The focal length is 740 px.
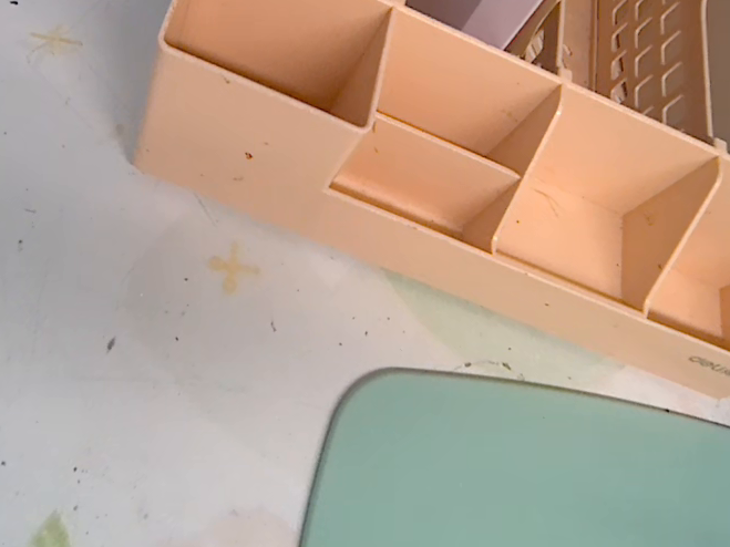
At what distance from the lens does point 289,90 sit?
1.122 ft

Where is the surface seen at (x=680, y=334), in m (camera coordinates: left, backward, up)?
(-0.142, -0.361, -0.025)

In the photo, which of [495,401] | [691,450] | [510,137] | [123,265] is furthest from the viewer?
[691,450]

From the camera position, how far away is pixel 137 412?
1.001ft

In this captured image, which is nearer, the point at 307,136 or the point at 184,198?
the point at 307,136

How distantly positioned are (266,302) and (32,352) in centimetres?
10.1

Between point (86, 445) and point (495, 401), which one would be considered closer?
point (86, 445)

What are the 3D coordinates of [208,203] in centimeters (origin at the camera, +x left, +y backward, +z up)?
(7.5, -34.5, 3.1)

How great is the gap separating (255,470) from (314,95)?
0.157 metres

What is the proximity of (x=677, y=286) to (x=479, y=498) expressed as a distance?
0.164 m

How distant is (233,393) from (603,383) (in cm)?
19.0

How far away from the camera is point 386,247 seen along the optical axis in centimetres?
34.5

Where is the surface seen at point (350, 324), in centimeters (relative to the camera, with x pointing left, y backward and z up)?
(0.9, -35.3, -2.2)

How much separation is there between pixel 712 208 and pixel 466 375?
13.9cm

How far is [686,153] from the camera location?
1.112 ft

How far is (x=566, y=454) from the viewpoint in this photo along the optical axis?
373mm

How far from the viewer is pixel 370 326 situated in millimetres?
356

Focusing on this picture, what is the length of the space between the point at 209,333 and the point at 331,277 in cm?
6.4

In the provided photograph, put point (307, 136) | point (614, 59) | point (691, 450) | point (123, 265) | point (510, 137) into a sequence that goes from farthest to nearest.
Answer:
point (614, 59) > point (691, 450) > point (510, 137) > point (123, 265) > point (307, 136)

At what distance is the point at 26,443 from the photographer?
11.26 inches

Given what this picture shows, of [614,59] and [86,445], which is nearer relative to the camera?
[86,445]

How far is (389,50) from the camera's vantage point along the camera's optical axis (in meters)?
0.290

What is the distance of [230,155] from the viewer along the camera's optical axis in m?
0.307
